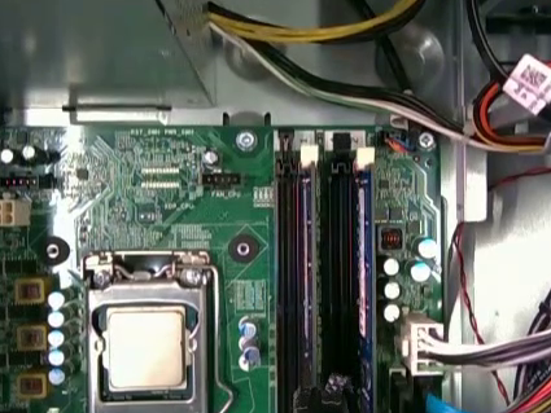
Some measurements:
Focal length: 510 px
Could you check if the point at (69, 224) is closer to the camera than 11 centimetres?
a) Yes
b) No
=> b
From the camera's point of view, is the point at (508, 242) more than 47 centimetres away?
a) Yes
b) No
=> b
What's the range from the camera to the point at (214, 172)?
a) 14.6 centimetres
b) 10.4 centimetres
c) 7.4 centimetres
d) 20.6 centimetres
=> d
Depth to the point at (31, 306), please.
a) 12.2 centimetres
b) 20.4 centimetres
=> b
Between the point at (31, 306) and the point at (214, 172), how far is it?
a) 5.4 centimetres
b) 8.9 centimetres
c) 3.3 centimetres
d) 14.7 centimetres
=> b
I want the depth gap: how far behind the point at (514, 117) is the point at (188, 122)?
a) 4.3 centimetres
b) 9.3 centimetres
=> a
